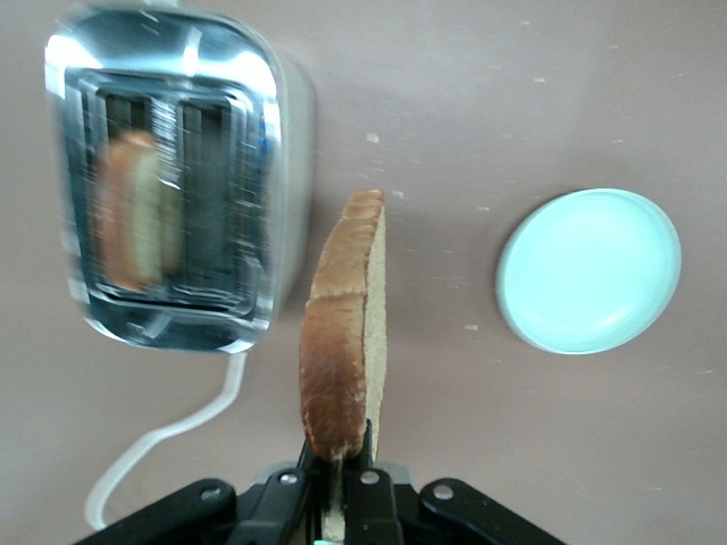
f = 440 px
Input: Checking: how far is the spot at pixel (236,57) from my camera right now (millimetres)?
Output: Looking through the camera, the spot at pixel (236,57) is about 282 millimetres away.
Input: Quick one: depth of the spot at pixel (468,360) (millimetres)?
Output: The camera is separated from the spot at pixel (468,360) by 556 millimetres.
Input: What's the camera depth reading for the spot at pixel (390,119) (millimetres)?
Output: The spot at pixel (390,119) is at a depth of 466 millimetres.
